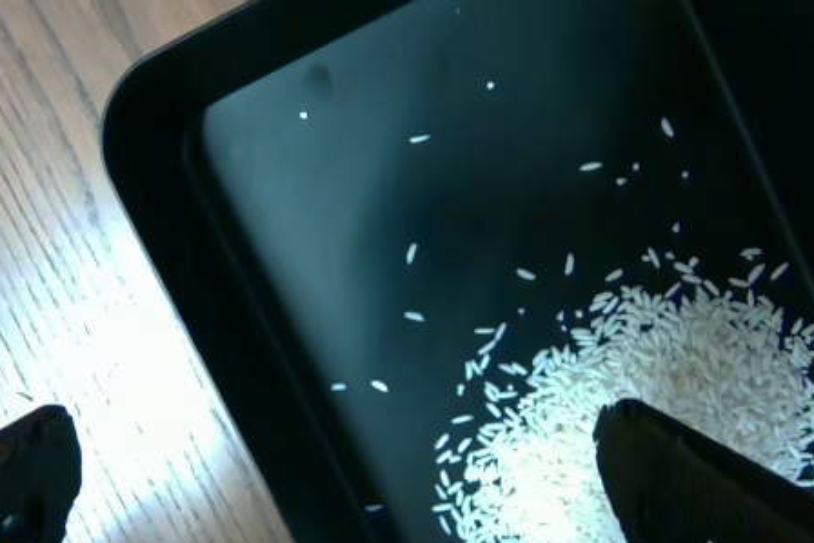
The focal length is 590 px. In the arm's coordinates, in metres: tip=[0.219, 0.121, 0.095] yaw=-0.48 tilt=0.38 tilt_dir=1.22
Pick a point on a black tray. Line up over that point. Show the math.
Black tray: at (642, 9)
Where the gripper would land: (345, 304)
Error right in the picture ≈ 0.090 m
Error up in the picture ≈ 0.095 m
Picture right, in the arm's axes = (cos(yaw), sin(yaw)) = (cos(-0.48), sin(-0.48)) = (0.887, -0.462)
Picture up, in the arm's axes = (-sin(yaw), cos(yaw)) = (0.462, 0.887)
Move = error right × picture right + error up × picture up = 0.090 × (0.887, -0.462) + 0.095 × (0.462, 0.887) = (0.124, 0.043) m
Target = tip + move = (0.219, 0.121) + (0.124, 0.043) = (0.343, 0.164) m
Distance to move = √(0.124² + 0.043²) = 0.131 m
Already lined up (within 0.02 m)? 0.131 ≥ 0.02, so no
